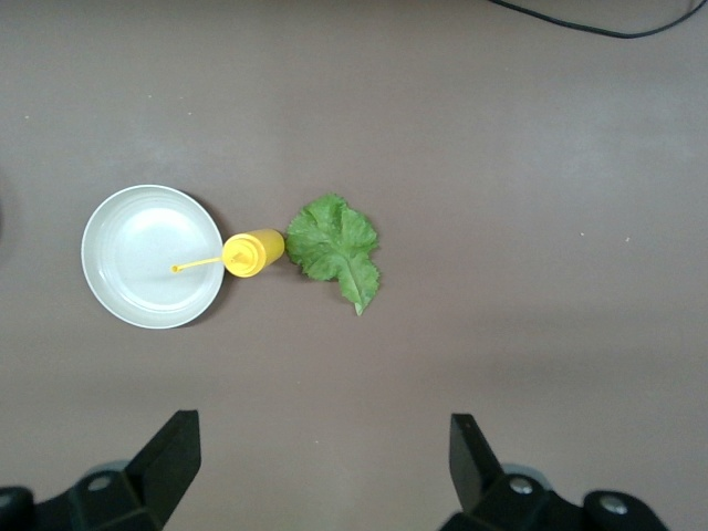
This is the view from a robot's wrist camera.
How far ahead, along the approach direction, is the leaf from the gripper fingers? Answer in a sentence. To be level with the leaf, the gripper must still advance 43.4 cm.
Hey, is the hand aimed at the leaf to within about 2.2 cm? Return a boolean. False
